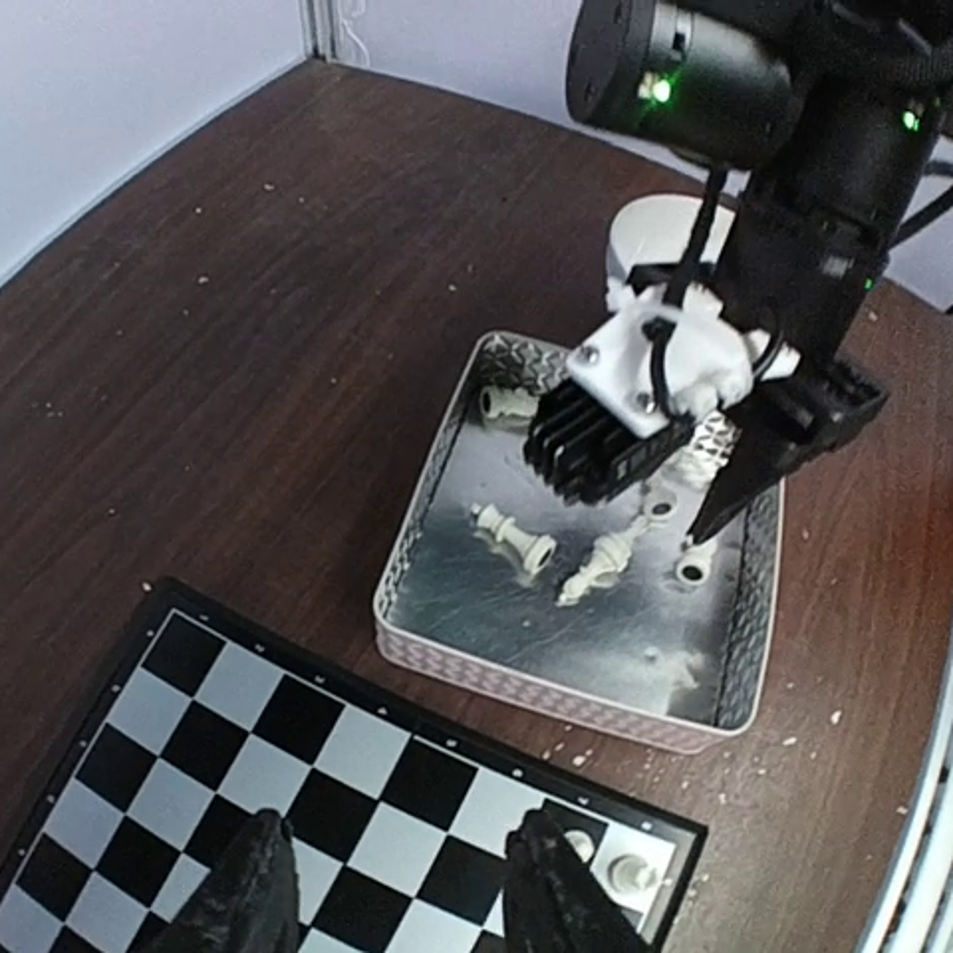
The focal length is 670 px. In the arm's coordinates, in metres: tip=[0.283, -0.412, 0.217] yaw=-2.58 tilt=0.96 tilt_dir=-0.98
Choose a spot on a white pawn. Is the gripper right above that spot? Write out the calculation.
White pawn: at (537, 550)
Going straight down, the gripper lands at: (417, 851)
Gap right in the image ~ 0.058 m
Gap up in the image ~ 0.136 m
Image right, in the arm's axes = (cos(yaw), sin(yaw)) = (cos(-2.58), sin(-2.58)) = (-0.846, -0.533)
Image up, in the arm's axes = (-sin(yaw), cos(yaw)) = (0.533, -0.846)
Move = gap right * image right + gap up * image up = 0.058 * (-0.846, -0.533) + 0.136 * (0.533, -0.846) = (0.023, -0.146) m
Goal = tip + move = (0.283, -0.412) + (0.023, -0.146) = (0.306, -0.558) m
Length of the move = sqrt(0.023**2 + (-0.146)**2) = 0.148 m
Lined up (within 0.02 m)? 0.148 >= 0.02, so no
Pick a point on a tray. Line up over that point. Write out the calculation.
Tray: at (656, 660)
Going straight down, the gripper lands at: (417, 851)
Gap right in the image ~ 0.117 m
Gap up in the image ~ 0.084 m
Image right, in the arm's axes = (cos(yaw), sin(yaw)) = (cos(-2.58), sin(-2.58)) = (-0.846, -0.533)
Image up, in the arm's axes = (-sin(yaw), cos(yaw)) = (0.533, -0.846)
Move = gap right * image right + gap up * image up = 0.117 * (-0.846, -0.533) + 0.084 * (0.533, -0.846) = (-0.054, -0.133) m
Goal = tip + move = (0.283, -0.412) + (-0.054, -0.133) = (0.229, -0.545) m
Length of the move = sqrt((-0.054)**2 + (-0.133)**2) = 0.144 m
Lined up before moving (within 0.02 m)? 0.144 >= 0.02, so no
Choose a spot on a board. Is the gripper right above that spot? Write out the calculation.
Board: at (219, 723)
Going straight down, the gripper lands at: (417, 851)
Gap right in the image ~ -0.087 m
Gap up in the image ~ 0.053 m
Image right, in the arm's axes = (cos(yaw), sin(yaw)) = (cos(-2.58), sin(-2.58)) = (-0.846, -0.533)
Image up, in the arm's axes = (-sin(yaw), cos(yaw)) = (0.533, -0.846)
Move = gap right * image right + gap up * image up = -0.087 * (-0.846, -0.533) + 0.053 * (0.533, -0.846) = (0.102, 0.002) m
Goal = tip + move = (0.283, -0.412) + (0.102, 0.002) = (0.385, -0.410) m
Length of the move = sqrt(0.102**2 + 0.002**2) = 0.102 m
Lined up (within 0.02 m)? 0.102 >= 0.02, so no
